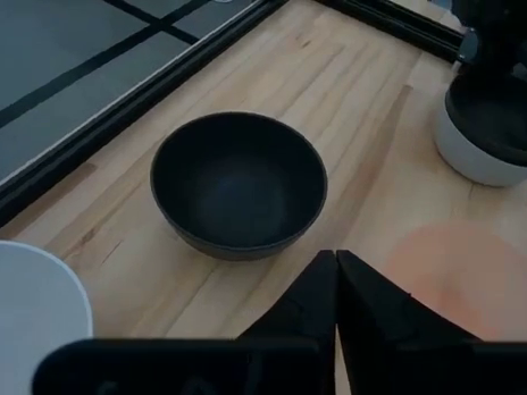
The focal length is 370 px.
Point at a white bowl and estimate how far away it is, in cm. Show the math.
Pixel: (492, 171)
Opposite edges: (436, 125), (521, 180)
Size in pixels = sqrt((521 - 436)**2 + (180 - 125)**2) = 101 px
Real size ~ 12.4 cm
Distance = focal length * real size / size in pixels = 370 * 12.4 / 101 = 45.4 cm
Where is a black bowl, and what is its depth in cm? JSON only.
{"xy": [240, 175], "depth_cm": 37.8}
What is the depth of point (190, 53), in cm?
49.3
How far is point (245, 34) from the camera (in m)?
0.57
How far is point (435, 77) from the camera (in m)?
0.60
